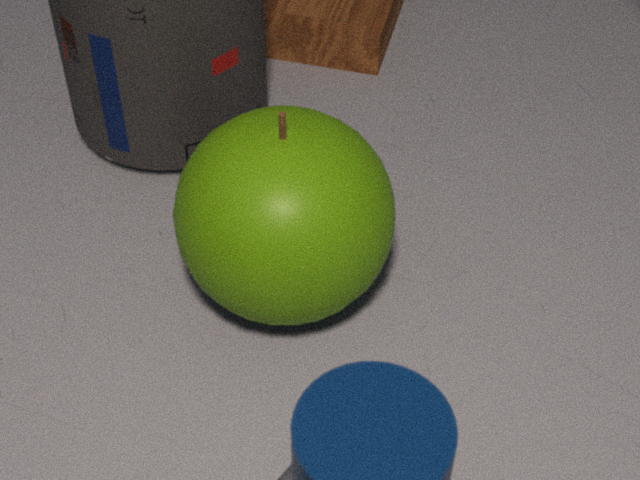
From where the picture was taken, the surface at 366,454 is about 17.5 cm away.
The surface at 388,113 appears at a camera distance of 45.6 cm.
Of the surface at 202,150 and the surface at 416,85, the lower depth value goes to the surface at 202,150.
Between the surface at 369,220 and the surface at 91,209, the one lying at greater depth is the surface at 91,209.
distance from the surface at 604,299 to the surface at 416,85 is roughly 14.6 cm
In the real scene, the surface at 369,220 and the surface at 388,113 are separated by 13.5 cm, point to point.
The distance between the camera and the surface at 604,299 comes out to 38.0 cm.
